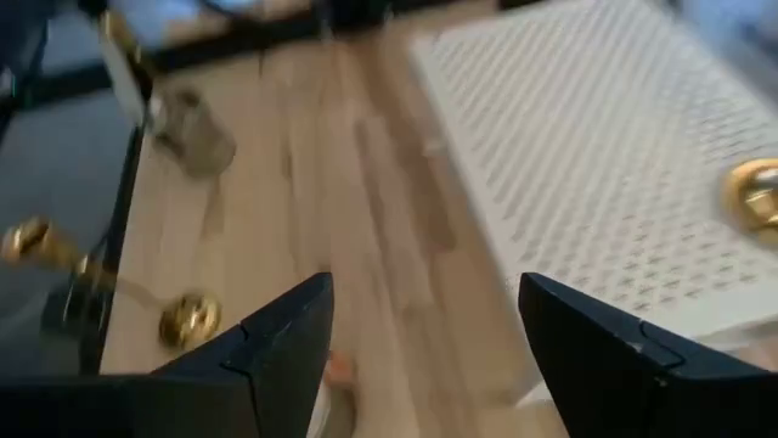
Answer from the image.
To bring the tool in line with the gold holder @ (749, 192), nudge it right.
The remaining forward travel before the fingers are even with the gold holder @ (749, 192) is 5.5 inches.
